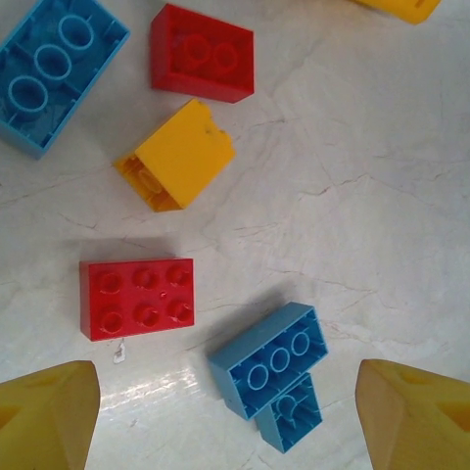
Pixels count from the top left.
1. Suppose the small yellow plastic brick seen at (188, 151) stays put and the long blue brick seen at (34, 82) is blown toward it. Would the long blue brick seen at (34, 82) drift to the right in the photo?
yes
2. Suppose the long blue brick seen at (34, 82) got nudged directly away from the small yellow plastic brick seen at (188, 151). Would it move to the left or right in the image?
left
